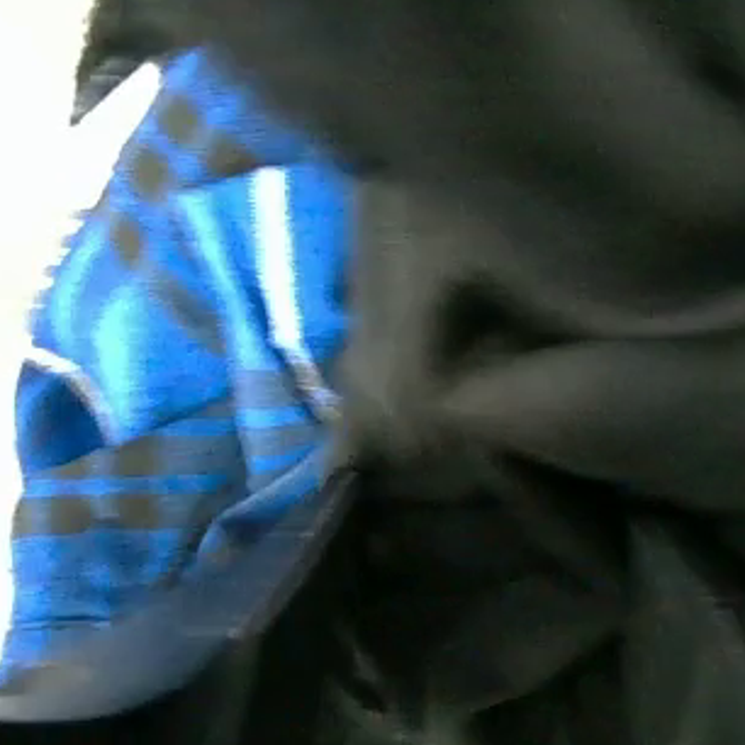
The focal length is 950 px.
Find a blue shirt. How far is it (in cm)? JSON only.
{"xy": [171, 366], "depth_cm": 14.7}
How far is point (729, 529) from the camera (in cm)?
11.5
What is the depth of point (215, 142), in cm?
14.0
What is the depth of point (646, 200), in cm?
11.5
